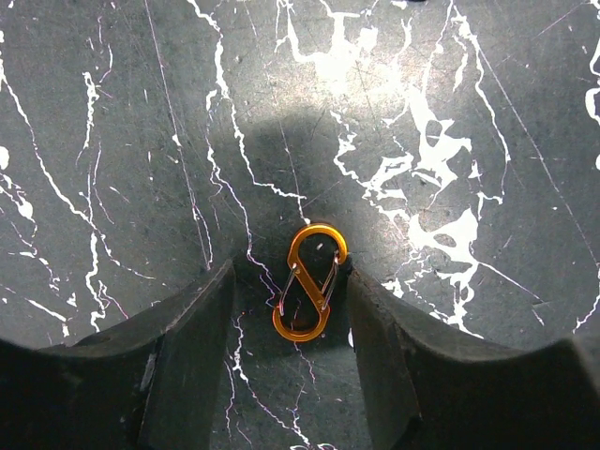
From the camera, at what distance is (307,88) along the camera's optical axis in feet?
0.441

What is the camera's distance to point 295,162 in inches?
5.54

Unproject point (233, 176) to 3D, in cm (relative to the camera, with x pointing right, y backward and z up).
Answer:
(-2.3, -14.2, 2.0)

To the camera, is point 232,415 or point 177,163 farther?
point 232,415

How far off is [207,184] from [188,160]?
1.1 cm

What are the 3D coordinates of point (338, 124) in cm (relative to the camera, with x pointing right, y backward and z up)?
(1.7, -13.7, 3.9)

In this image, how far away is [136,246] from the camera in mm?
150

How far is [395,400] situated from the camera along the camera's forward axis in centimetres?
7.7

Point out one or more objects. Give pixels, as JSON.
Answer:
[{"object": "keyring", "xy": [309, 281]}]

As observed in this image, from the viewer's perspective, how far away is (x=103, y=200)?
0.477 ft

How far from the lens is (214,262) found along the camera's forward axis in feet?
0.496

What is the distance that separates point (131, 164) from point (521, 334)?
17.7cm

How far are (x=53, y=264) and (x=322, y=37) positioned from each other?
0.460 ft

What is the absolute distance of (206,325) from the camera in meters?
0.103

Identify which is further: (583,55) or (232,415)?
(232,415)

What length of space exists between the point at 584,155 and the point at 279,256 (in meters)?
0.124

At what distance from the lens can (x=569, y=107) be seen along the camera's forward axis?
0.135 m
